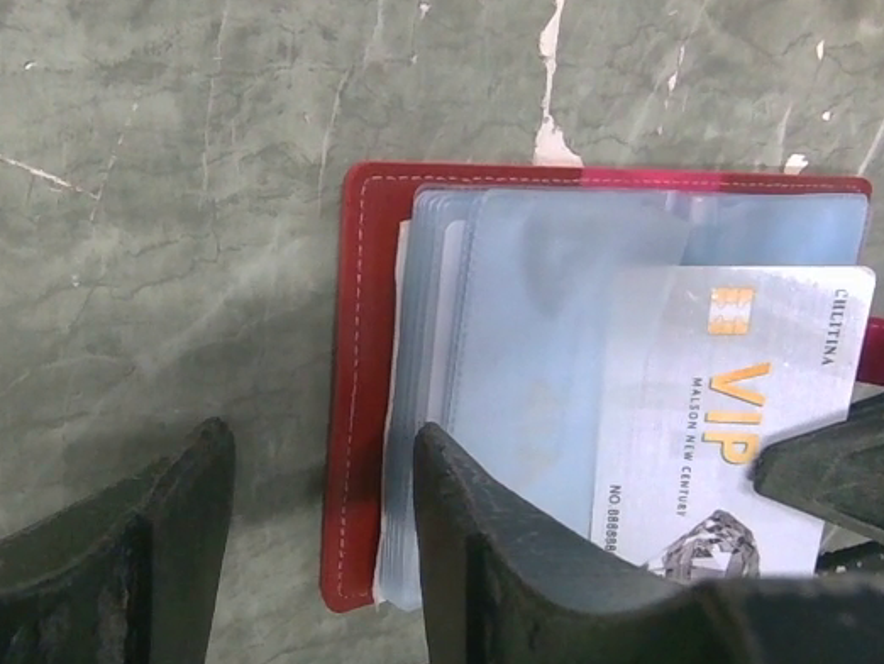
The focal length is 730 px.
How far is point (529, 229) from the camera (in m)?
0.149
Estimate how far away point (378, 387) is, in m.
0.158
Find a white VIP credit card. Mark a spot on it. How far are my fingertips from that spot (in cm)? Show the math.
Where the fingertips would meet: pixel (320, 432), depth ≈ 14.9 cm
White VIP credit card: pixel (729, 371), depth ≈ 16.7 cm
Ahead = object depth − fingertip depth = 16.7 − 14.9 = 1.8 cm
Right of the fingertips ≈ 9.3 cm
Down from the fingertips ≈ -1.2 cm
Straight-line distance = √(ahead² + right² + down²) = √(1.8² + 9.3² + (-1.2)²) = 9.5 cm
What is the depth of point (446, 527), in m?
0.105
